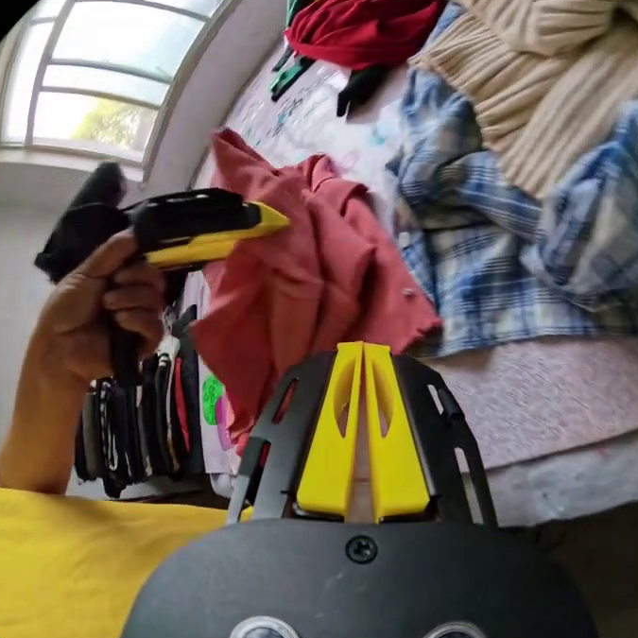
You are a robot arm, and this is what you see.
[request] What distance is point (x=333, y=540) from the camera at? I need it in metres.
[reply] approximately 0.04 metres
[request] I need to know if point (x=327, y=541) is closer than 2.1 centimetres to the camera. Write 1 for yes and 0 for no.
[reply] 0
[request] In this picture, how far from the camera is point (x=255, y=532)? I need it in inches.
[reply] approximately 2 inches
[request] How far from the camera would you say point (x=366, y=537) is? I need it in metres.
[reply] approximately 0.04 metres
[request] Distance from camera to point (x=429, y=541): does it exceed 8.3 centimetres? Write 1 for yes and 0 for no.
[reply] 0
